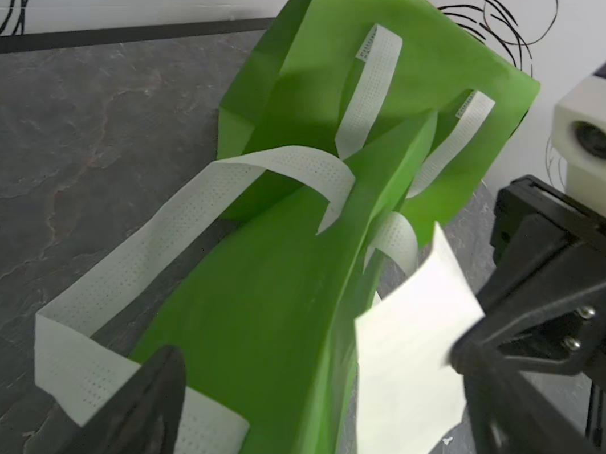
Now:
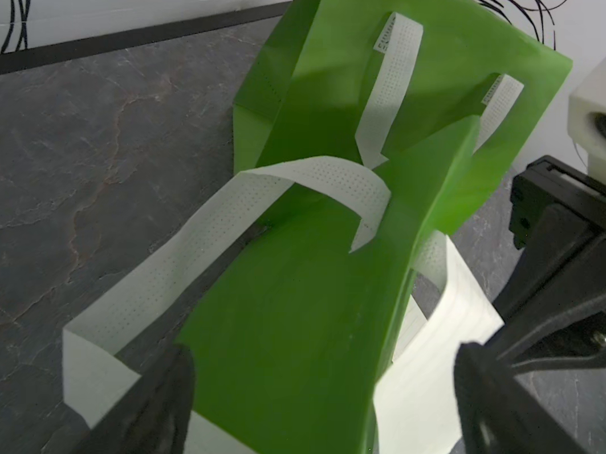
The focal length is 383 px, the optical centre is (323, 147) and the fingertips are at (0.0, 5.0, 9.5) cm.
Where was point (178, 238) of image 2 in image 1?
[153, 224]
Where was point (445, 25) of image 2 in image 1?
[424, 41]
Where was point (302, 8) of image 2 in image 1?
[290, 13]
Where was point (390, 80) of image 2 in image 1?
[370, 87]
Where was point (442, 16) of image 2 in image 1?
[421, 33]
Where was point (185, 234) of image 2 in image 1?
[159, 220]
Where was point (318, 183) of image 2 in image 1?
[286, 168]
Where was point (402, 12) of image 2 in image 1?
[384, 25]
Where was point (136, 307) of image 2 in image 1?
[110, 292]
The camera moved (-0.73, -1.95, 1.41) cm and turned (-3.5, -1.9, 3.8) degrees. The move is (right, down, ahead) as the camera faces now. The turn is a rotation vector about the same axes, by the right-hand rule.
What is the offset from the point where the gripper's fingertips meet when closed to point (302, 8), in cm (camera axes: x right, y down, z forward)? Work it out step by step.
Same point in image 1: (290, 13)
Lens distortion: small
With the camera's turn undone = (290, 13) rotated by (3.5, 1.9, -3.8) degrees = (292, -11)
Shift in y = -11 - 8 = -19 px
Pixels from centre = -11 - 147 = -158 px
Depth = (focal length * move down - pixels from centre * move ahead) / shift = (383 * (-1.95) - (-158) * 1.41) / (-19) = (-746.85 - (-222.78)) / (-19) = -524.07 / (-19) = 27.6 cm
Right of the camera ≈ -1.5 cm
Down from the camera ≈ -9.4 cm
From the fingertips = (right, down, depth) - fingertips = (-1.5, -9.4, 27.6) - (0.0, 5.0, 9.5) = (-1.5, -14.4, 18.1) cm
Between the fingers? no
